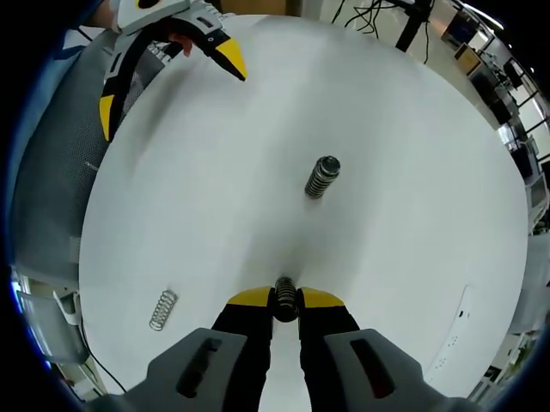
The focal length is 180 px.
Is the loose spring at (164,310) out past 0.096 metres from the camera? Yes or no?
Yes
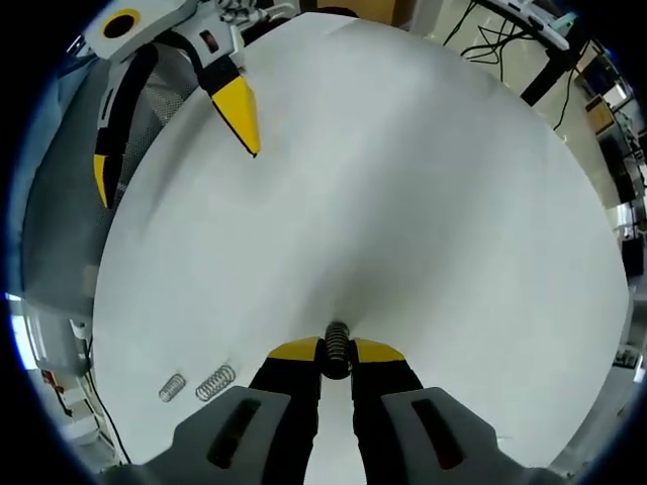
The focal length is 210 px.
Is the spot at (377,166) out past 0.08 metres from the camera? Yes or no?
Yes
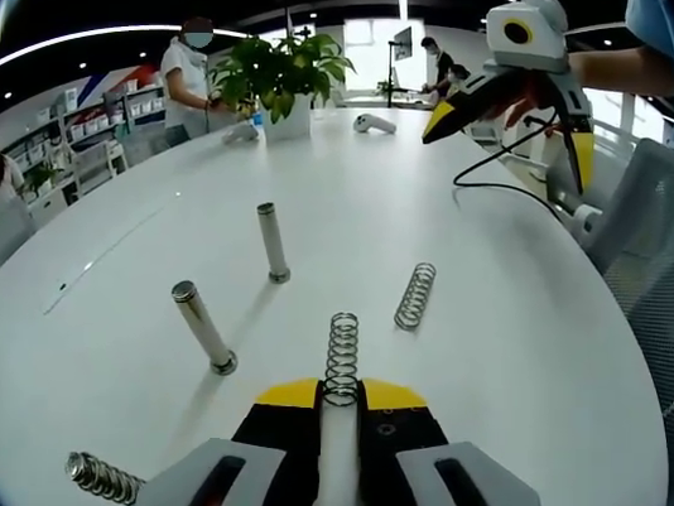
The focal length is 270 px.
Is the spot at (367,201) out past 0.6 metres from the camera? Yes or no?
No
